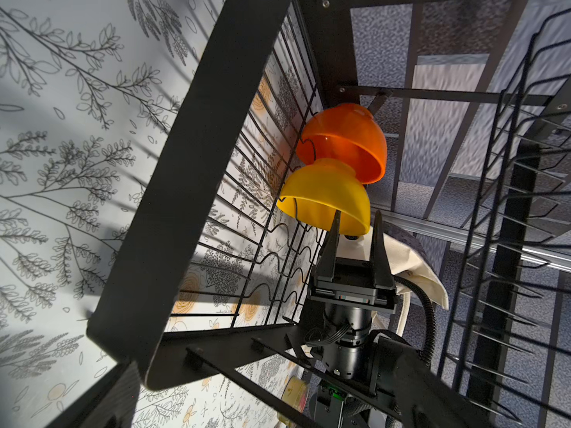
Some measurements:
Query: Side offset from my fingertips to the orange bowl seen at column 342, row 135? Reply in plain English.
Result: Just about 7.8 centimetres to the right.
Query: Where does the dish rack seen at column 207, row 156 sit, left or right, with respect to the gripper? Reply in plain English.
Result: Hmm, left.
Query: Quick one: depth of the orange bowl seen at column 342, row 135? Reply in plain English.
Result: Around 26.3 centimetres.
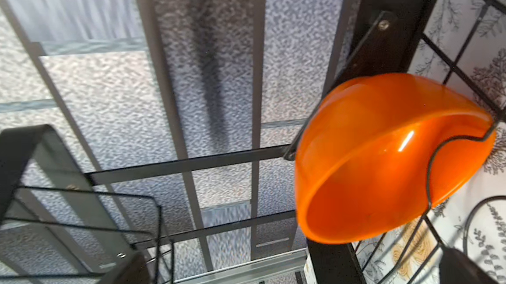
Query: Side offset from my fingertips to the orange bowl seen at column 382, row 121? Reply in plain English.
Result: Just about 3.8 centimetres to the right.
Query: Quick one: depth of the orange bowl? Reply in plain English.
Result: Around 12.7 centimetres.
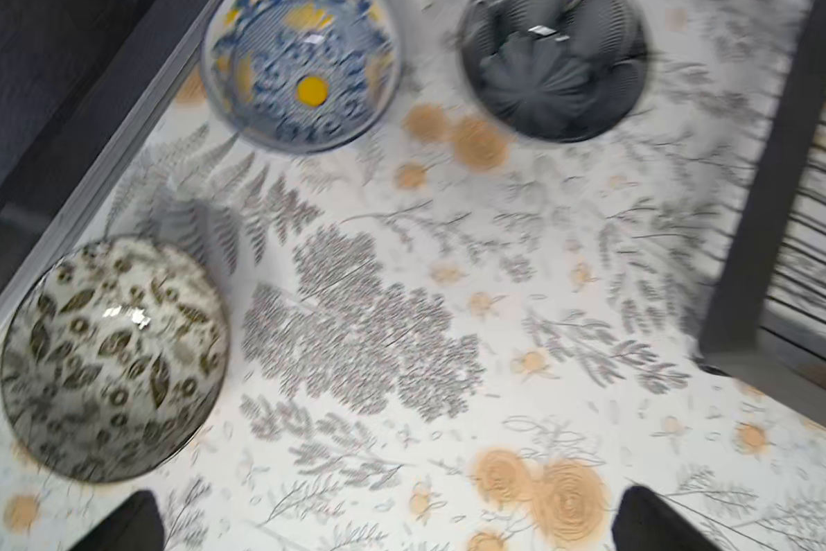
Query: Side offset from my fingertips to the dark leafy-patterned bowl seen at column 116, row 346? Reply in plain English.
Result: Just about 16.4 centimetres to the left.
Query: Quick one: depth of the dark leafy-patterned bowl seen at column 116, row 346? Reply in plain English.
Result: Around 28.5 centimetres.
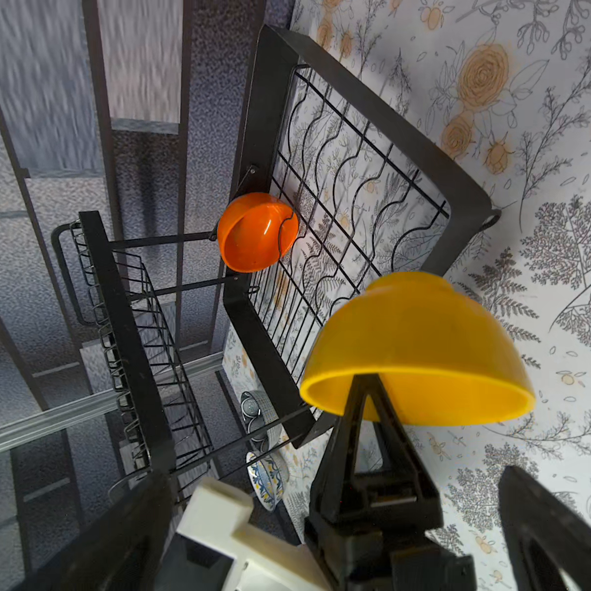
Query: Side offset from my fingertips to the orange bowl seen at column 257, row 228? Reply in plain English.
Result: Just about 11.1 centimetres to the left.
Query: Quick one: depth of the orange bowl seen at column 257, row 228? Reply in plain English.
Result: Around 47.1 centimetres.
